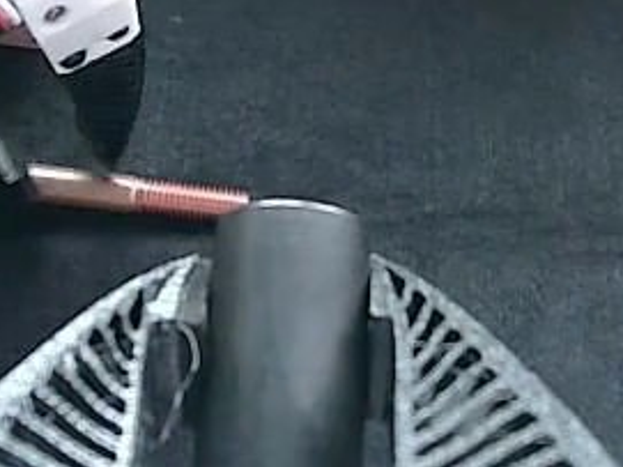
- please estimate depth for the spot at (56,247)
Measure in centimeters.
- Around 26.8cm.
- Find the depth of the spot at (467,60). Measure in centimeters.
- Around 30.7cm.
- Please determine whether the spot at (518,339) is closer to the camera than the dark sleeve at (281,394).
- Nope.
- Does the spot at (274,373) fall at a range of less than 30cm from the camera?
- Yep.
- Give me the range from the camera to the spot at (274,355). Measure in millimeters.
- Around 124mm.
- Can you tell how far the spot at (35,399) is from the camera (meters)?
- Around 0.107m.
